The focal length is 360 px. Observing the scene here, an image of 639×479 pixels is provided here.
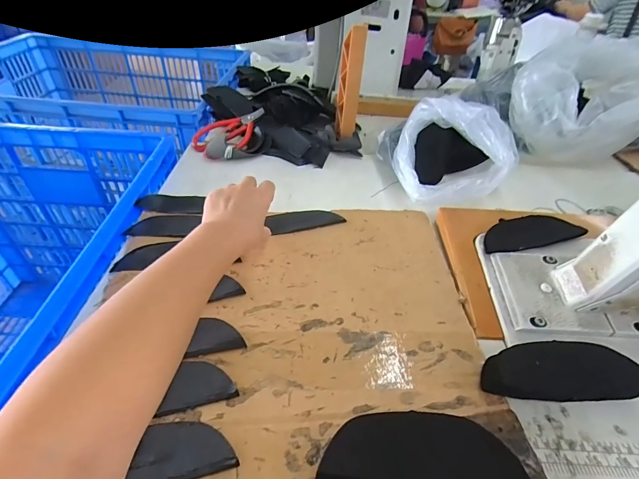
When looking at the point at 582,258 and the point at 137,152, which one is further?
the point at 137,152

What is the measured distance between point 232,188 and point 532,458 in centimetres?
36.9

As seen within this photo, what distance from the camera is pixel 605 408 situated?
328mm

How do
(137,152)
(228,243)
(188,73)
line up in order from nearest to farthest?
(228,243), (137,152), (188,73)

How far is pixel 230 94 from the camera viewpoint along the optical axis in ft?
2.351

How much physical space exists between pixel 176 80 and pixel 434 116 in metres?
0.888

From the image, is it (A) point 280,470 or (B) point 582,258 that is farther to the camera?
(B) point 582,258

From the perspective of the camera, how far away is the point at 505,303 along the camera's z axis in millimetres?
396

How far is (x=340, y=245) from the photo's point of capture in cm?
46.0

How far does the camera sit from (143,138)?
615 millimetres

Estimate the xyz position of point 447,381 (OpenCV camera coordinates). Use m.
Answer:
(0.121, 0.134, 0.334)

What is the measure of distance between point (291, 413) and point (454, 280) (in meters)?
0.245

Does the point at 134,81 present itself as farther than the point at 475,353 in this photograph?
Yes

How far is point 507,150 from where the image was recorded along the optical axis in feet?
1.586

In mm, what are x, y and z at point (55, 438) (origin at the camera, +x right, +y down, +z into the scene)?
(-118, 89, 159)

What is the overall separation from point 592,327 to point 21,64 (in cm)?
142.8

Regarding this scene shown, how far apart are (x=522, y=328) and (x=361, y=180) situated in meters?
0.326

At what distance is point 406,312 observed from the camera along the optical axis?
387 millimetres

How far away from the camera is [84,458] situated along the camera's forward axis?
0.545 feet

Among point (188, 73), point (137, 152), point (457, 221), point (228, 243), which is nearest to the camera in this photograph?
point (228, 243)

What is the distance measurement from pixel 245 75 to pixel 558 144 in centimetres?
69.4

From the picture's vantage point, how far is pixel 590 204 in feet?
1.859

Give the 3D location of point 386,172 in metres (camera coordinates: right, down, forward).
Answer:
(0.115, -0.114, 0.605)
